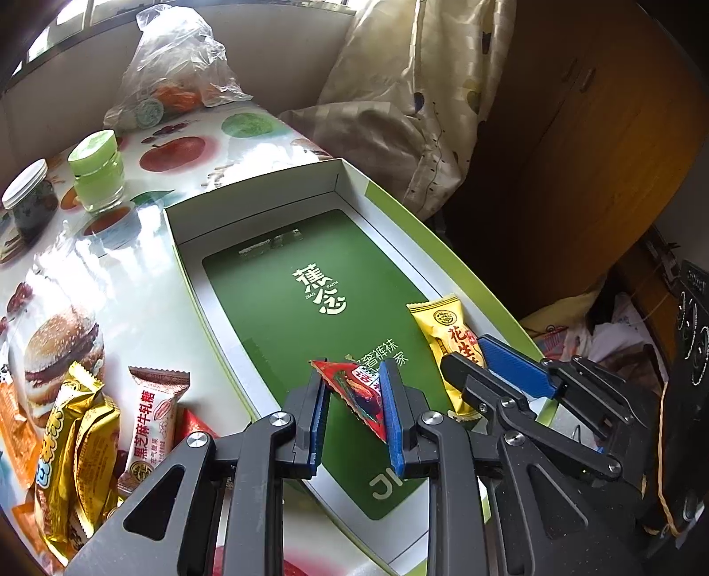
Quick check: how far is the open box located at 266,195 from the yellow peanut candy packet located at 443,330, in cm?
roughly 15.5 cm
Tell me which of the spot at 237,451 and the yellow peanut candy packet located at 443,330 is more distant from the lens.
That would be the yellow peanut candy packet located at 443,330.
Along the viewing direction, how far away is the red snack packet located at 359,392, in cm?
Roughly 10.2 cm from the viewpoint.
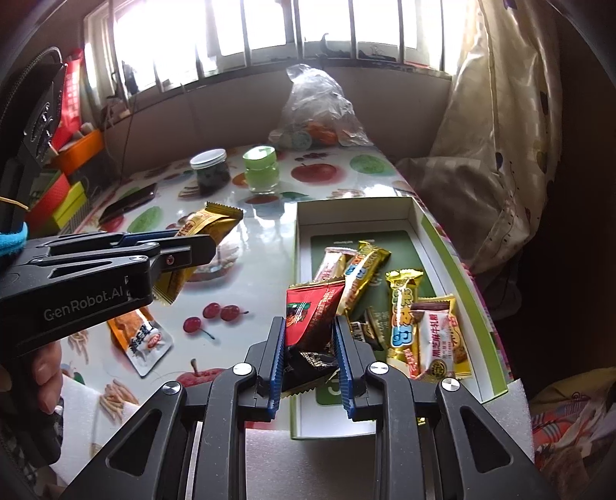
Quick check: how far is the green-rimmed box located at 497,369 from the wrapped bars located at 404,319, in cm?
roughly 8.6 cm
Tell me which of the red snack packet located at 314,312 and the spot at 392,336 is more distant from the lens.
That would be the spot at 392,336.
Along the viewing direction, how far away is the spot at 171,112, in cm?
Roughly 50.0 cm from the viewpoint.
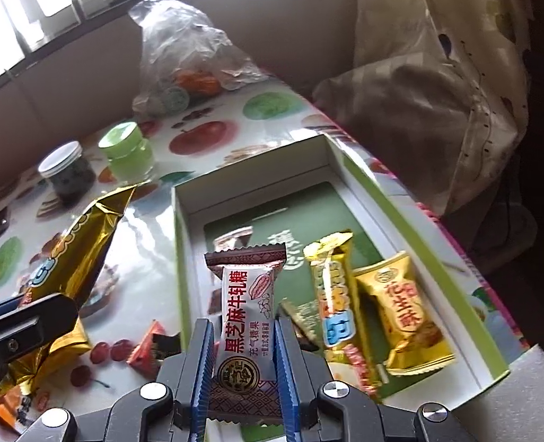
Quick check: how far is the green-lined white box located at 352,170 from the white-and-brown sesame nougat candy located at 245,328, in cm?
roughly 17.9 cm
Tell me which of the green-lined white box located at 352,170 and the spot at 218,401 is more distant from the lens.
That would be the green-lined white box located at 352,170.
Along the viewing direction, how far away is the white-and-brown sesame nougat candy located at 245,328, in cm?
Roughly 11.1 cm from the viewpoint.
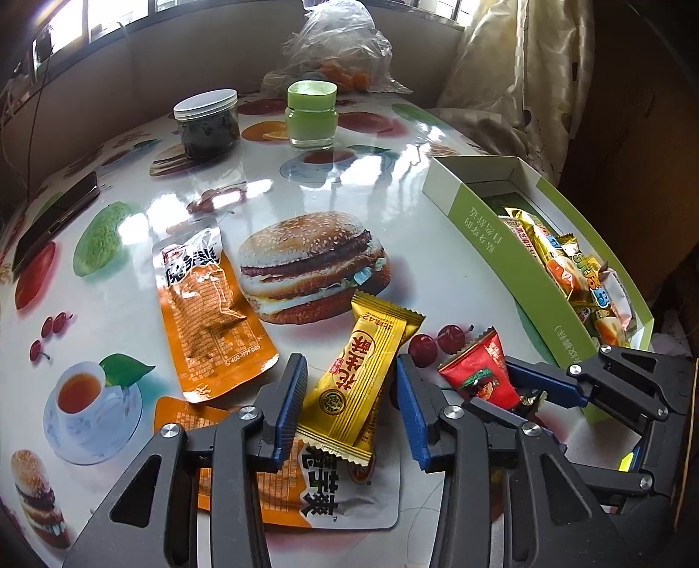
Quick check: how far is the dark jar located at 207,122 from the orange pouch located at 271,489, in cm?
roughly 29.7 cm
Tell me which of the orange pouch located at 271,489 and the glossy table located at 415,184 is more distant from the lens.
That would be the glossy table.
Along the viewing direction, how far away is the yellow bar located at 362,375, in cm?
Roughly 10.9 cm from the viewpoint.
